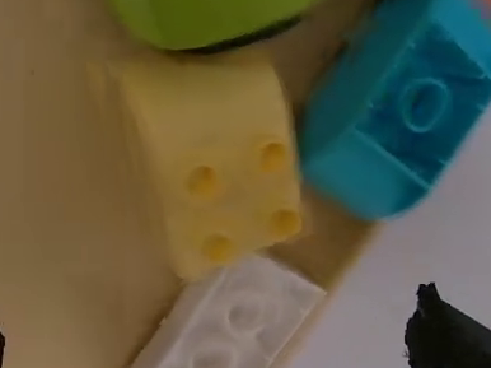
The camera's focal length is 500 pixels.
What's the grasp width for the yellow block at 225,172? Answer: 3 cm.
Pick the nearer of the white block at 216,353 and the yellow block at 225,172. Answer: The yellow block.
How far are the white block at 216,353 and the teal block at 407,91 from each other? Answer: 8 cm.
